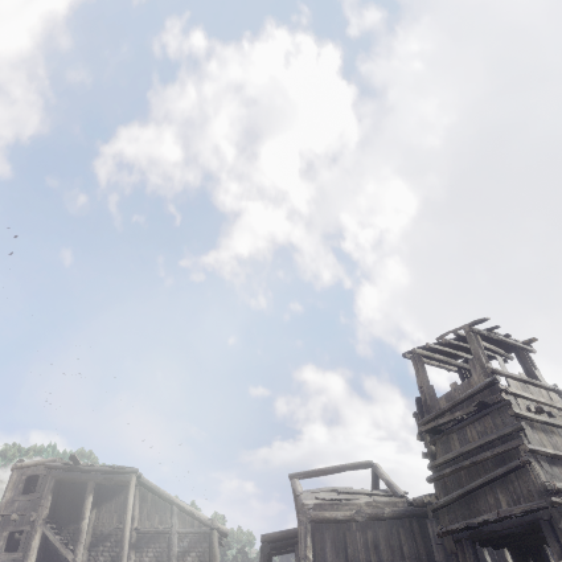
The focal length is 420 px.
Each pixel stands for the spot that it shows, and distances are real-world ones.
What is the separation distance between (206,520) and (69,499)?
838cm

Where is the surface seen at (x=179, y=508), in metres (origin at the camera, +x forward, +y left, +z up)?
(25.11, 6.37, -14.13)

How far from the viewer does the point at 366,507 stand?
65.6ft

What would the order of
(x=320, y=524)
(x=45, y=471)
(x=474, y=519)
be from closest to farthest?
(x=474, y=519) < (x=320, y=524) < (x=45, y=471)

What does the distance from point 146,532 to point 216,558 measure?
4.35 m

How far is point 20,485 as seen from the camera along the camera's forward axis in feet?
72.4

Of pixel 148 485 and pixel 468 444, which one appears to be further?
pixel 148 485

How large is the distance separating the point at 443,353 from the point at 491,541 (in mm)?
6239

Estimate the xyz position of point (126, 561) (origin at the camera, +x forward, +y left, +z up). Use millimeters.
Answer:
(20965, 8137, -14742)

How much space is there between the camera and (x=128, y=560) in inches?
892

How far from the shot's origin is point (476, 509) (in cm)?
1260

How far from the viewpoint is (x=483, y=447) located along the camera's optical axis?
13.1 m

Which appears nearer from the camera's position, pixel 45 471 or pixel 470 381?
pixel 470 381

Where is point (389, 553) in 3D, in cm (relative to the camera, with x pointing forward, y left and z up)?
(1869, -457, -1196)

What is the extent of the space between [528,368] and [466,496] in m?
5.14

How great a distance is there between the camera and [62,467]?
75.2 ft

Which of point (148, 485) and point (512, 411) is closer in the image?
point (512, 411)

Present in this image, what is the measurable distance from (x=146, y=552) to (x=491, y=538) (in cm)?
1917

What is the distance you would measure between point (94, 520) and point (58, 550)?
2.25 meters

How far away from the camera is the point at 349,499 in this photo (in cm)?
2075

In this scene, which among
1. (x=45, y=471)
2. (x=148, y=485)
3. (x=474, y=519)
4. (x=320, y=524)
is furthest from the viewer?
(x=148, y=485)

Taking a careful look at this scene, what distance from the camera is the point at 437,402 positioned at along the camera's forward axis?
15105 mm

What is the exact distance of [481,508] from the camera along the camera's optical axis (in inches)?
491
